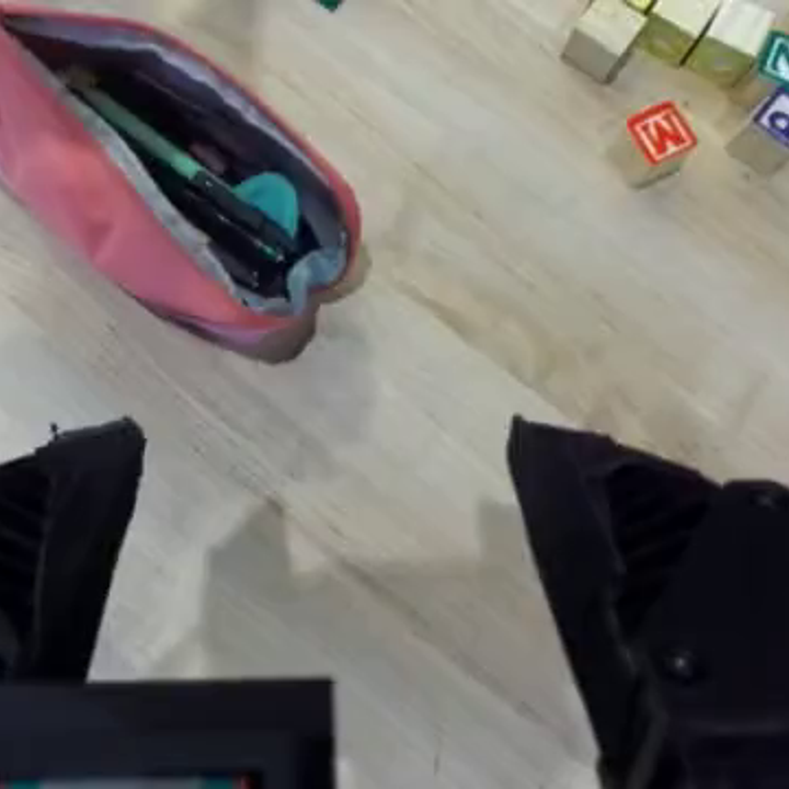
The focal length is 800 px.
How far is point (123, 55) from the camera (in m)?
0.365
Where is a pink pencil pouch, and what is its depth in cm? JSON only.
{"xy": [64, 73], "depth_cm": 38.1}
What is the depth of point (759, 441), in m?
0.425
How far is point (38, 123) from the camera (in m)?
0.372
